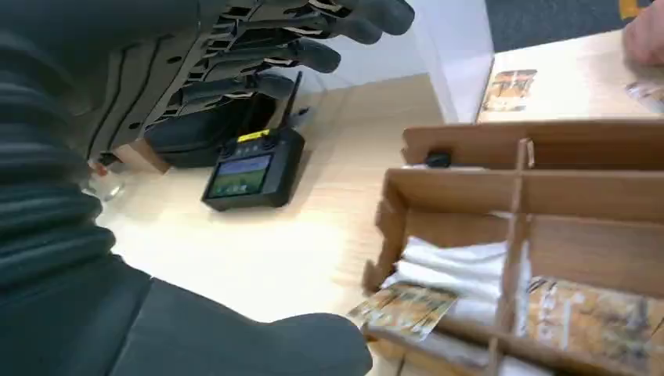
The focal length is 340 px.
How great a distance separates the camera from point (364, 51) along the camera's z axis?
62.0 centimetres

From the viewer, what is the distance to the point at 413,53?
58.9 centimetres

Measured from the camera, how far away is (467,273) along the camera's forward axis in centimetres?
26.3

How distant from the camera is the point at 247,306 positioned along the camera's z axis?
0.41 meters

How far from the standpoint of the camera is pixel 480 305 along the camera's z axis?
248 millimetres

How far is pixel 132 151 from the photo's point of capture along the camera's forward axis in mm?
730

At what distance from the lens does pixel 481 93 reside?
0.48 metres
